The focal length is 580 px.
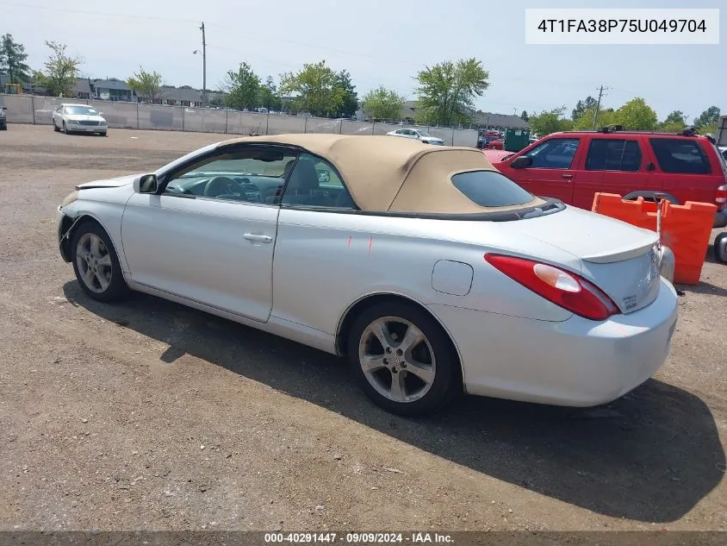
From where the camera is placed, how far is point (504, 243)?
305 cm

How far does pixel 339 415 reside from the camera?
349 cm

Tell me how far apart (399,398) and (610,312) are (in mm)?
1286

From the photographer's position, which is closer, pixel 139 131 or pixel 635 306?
pixel 635 306

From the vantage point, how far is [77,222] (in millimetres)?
5018

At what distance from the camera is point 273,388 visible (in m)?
3.78

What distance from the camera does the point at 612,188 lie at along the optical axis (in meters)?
8.67

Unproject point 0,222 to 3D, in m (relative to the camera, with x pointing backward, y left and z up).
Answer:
(-7.91, 4.99, 0.70)

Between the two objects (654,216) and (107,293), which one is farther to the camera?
(654,216)

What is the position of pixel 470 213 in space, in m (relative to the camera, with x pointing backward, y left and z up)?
(-3.39, -0.63, 0.35)

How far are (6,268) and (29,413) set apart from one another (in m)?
3.24

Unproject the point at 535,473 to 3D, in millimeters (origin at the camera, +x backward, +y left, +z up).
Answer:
(-3003, -896, -1042)

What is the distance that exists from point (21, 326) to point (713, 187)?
8.58 m

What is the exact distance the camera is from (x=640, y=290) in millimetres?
3191

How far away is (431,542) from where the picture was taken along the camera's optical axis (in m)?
2.50

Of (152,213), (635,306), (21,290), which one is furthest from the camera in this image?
(21,290)

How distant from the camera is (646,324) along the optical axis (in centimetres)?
302

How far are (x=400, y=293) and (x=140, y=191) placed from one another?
8.23 feet

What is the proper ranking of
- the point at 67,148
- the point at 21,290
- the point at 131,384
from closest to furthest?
the point at 131,384, the point at 21,290, the point at 67,148

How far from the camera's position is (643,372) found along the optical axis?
3040 mm

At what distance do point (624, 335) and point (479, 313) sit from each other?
72 centimetres

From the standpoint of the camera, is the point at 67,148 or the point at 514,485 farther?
the point at 67,148

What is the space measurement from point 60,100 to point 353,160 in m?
41.9
